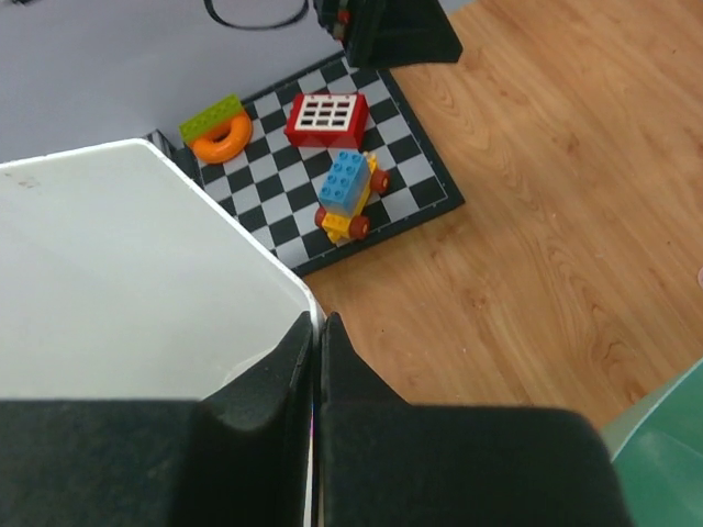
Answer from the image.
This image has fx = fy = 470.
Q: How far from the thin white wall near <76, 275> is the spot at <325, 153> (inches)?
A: approx. 18 inches
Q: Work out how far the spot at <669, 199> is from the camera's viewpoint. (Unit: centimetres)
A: approx. 51 centimetres
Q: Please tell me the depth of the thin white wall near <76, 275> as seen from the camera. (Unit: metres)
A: approx. 0.20 metres
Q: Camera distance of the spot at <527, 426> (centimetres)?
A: approx. 3 centimetres
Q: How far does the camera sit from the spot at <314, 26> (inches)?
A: approx. 28 inches
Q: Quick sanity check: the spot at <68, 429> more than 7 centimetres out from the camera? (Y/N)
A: N
